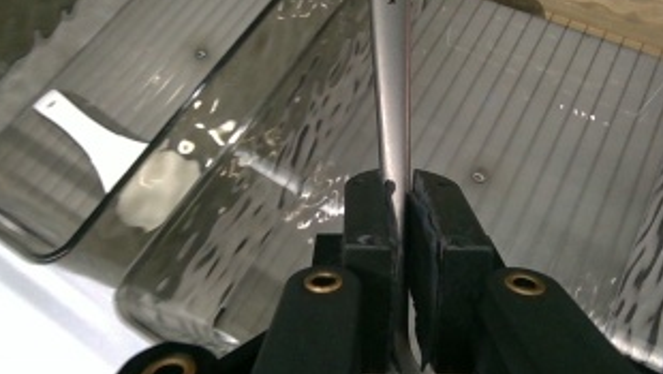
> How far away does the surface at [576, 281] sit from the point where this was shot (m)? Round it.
Estimated at 0.20 m.
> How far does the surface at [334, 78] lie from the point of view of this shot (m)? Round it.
Somewhere near 0.21 m.
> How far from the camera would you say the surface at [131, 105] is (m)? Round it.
The surface at [131, 105] sits about 0.27 m away.
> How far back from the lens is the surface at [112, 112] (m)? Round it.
Looks like 0.27 m.
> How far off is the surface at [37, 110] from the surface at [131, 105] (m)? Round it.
Best guess: 0.05 m.
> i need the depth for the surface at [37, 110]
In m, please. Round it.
I'd estimate 0.26 m.
